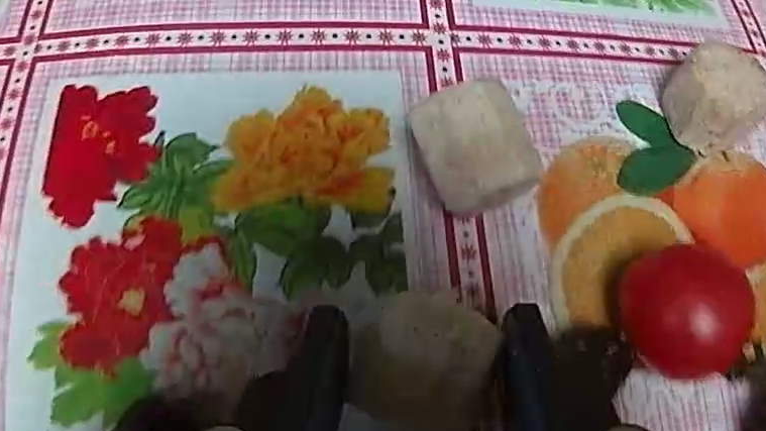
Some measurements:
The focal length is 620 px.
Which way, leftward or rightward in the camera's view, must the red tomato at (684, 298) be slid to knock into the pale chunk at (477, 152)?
leftward
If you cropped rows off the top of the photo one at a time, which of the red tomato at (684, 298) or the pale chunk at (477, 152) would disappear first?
the pale chunk
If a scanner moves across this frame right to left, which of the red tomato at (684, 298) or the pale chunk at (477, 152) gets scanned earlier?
the red tomato
